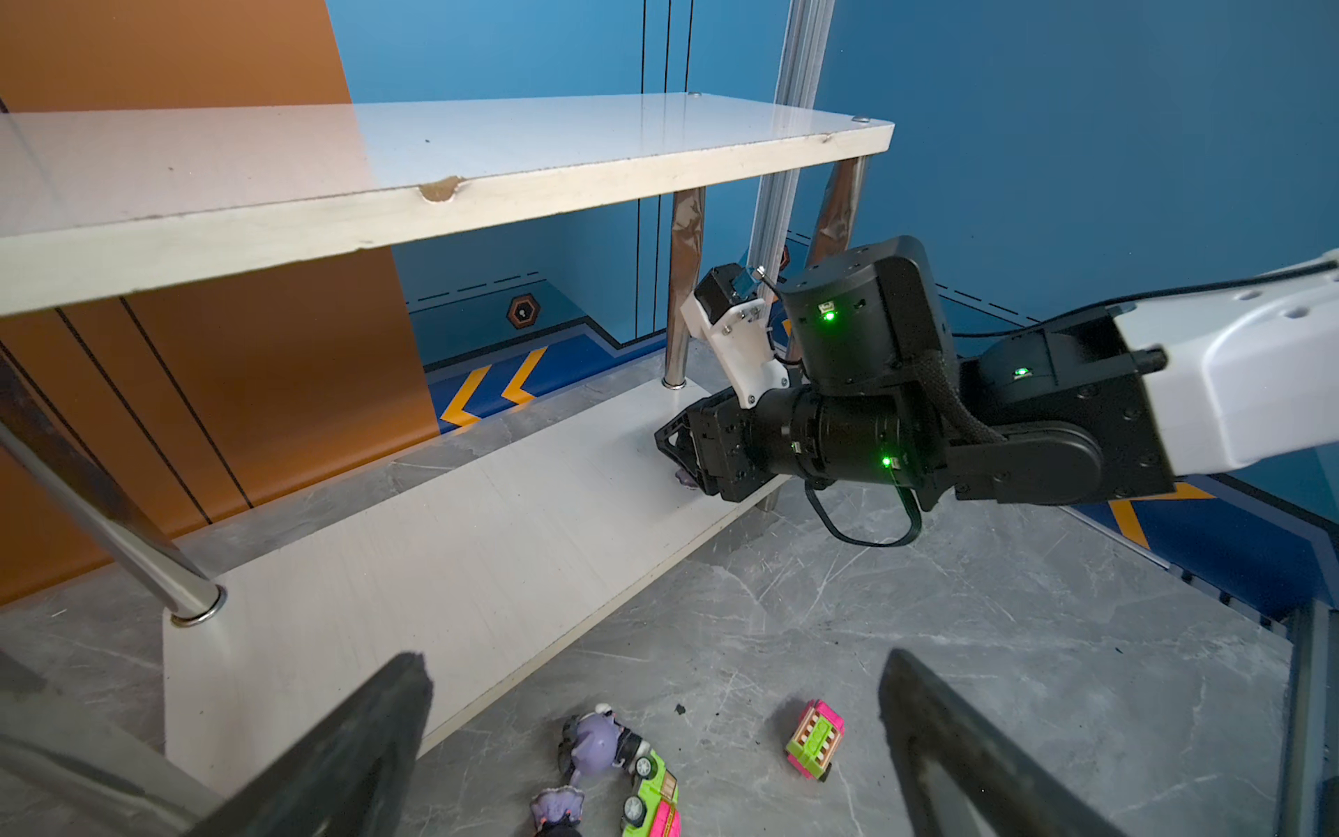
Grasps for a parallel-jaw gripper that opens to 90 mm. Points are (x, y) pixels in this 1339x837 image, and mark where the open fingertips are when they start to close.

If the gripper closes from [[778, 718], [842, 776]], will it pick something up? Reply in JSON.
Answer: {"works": true}

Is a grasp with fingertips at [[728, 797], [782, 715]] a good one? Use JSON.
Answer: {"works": false, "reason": "slips"}

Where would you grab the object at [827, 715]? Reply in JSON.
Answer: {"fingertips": [[780, 718], [840, 774]]}

